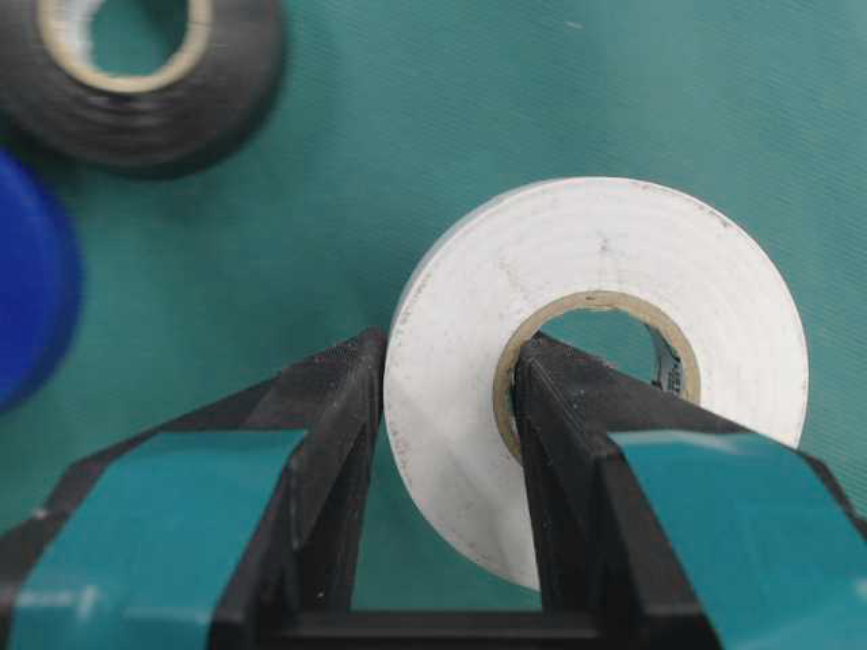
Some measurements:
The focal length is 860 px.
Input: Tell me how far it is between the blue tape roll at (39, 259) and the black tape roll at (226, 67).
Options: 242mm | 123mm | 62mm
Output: 62mm
